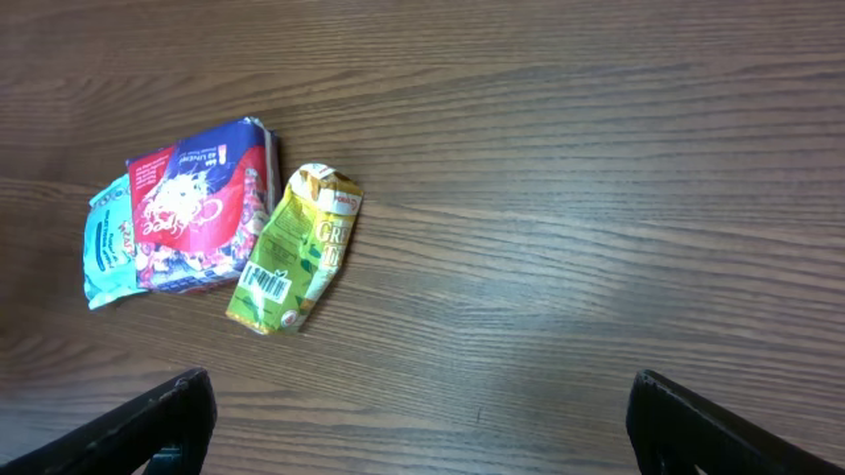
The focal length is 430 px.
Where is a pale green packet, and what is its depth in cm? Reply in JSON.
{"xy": [292, 268], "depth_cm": 32.8}
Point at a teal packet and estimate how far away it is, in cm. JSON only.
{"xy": [110, 238], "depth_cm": 38.9}
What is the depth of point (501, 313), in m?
0.318
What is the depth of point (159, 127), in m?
0.441
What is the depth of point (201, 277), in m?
0.337
